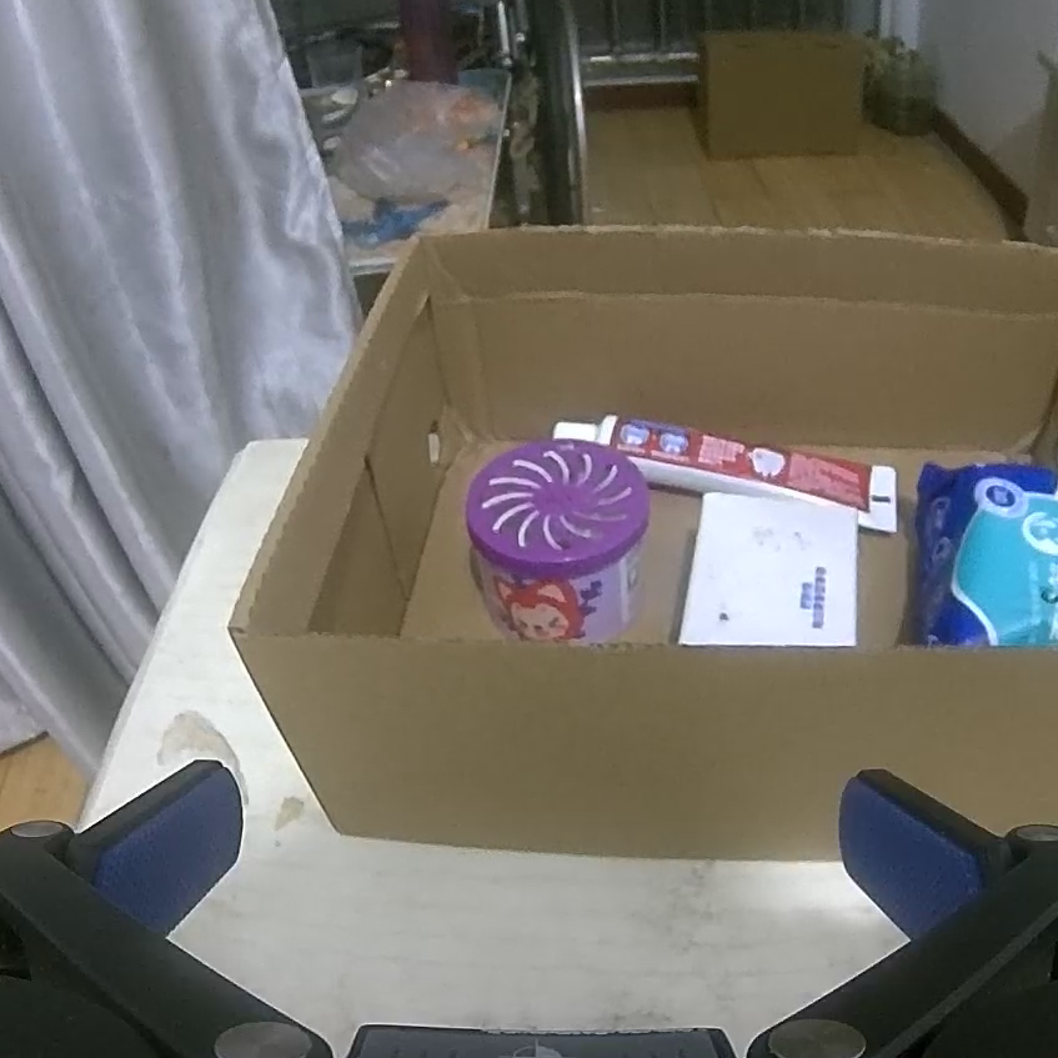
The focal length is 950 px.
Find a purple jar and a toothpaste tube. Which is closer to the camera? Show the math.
Purple jar: at (556, 546), depth ≈ 30.9 cm
Toothpaste tube: at (731, 467), depth ≈ 37.2 cm
Comparison: 30.9 < 37.2
Closer to the camera: purple jar
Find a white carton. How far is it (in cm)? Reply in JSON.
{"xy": [768, 573], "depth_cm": 33.0}
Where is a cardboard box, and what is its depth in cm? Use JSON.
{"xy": [775, 746], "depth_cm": 22.8}
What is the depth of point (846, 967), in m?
0.247
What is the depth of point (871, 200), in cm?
168.1
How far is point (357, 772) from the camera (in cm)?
26.0
